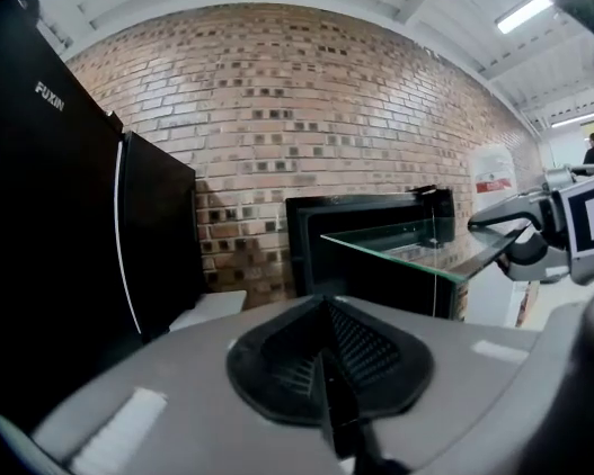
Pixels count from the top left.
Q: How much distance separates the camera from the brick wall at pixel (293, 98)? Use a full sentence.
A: The brick wall at pixel (293, 98) has a depth from the camera of 23.3 inches.
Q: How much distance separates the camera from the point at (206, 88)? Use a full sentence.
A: The point at (206, 88) has a depth from the camera of 21.0 inches.
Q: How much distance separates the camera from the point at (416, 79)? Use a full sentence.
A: The point at (416, 79) has a depth from the camera of 25.5 inches.
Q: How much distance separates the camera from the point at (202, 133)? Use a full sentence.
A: The point at (202, 133) has a depth from the camera of 22.3 inches.
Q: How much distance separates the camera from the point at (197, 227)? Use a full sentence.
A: The point at (197, 227) has a depth from the camera of 24.0 inches.
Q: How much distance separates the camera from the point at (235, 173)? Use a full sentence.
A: The point at (235, 173) has a depth from the camera of 23.9 inches.
